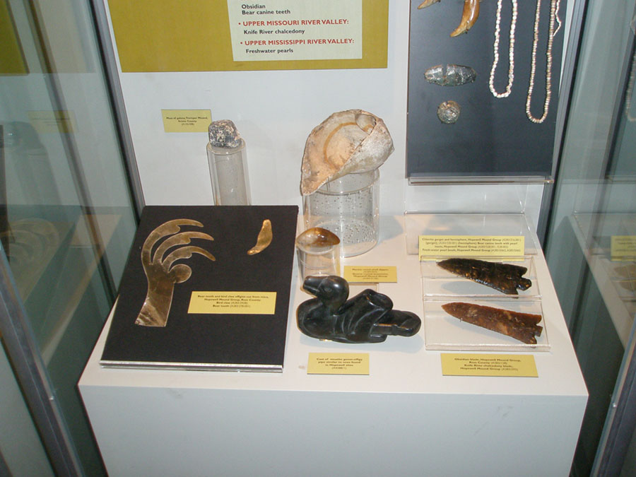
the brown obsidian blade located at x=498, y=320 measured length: 0.21 metres
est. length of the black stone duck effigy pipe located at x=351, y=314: 0.25 metres
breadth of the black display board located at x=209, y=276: 0.44 metres
